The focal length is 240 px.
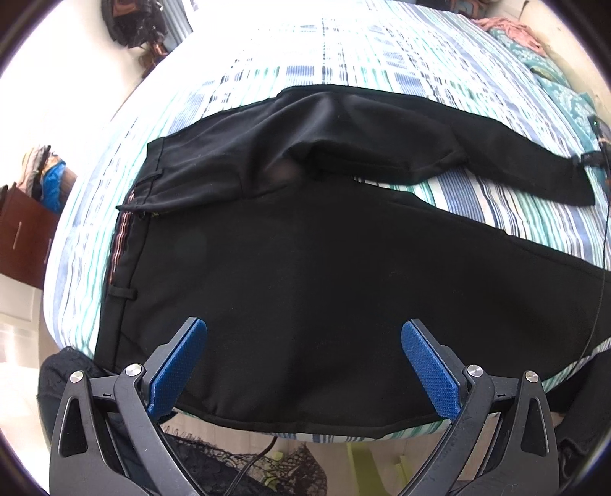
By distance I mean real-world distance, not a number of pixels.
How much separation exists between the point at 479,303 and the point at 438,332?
5.5cm

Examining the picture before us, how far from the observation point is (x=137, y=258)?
21.9cm

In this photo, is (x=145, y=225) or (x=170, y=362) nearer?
(x=170, y=362)

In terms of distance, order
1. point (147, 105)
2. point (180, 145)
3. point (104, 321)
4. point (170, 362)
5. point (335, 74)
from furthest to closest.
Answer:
point (147, 105)
point (335, 74)
point (180, 145)
point (104, 321)
point (170, 362)

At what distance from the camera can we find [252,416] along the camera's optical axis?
156 mm

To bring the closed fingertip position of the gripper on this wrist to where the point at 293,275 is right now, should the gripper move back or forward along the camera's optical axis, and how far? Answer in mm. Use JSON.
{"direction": "forward", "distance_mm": 63}

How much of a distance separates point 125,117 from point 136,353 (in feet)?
1.81

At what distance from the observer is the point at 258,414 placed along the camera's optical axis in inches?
6.14

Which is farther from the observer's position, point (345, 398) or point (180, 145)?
point (180, 145)

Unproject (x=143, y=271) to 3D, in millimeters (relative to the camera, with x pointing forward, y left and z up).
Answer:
(211, 170, -21)

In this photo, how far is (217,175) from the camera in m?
0.23

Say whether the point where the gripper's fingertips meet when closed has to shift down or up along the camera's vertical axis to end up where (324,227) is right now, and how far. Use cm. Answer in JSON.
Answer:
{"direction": "up", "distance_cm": 5.6}

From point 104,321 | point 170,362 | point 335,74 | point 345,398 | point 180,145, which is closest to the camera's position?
point 170,362

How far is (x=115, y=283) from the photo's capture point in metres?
0.21

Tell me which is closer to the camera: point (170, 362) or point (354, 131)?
point (170, 362)

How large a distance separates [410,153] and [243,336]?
0.848 ft

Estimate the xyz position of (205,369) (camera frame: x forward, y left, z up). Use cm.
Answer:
(17.1, 8.3, -10.0)

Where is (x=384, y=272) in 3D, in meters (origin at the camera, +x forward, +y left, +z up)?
(0.189, -0.069, -0.017)

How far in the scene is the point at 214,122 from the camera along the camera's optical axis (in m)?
0.30

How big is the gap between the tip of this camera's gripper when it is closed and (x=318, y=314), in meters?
0.05

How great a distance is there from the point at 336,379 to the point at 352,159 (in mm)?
205

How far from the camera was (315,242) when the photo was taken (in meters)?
0.20

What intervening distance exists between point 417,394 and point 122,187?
0.47m

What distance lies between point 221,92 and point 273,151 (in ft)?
0.80

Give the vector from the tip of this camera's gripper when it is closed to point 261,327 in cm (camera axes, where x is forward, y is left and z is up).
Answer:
(5.0, 3.2, -2.6)

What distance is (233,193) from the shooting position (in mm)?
223

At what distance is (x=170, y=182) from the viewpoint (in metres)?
0.24
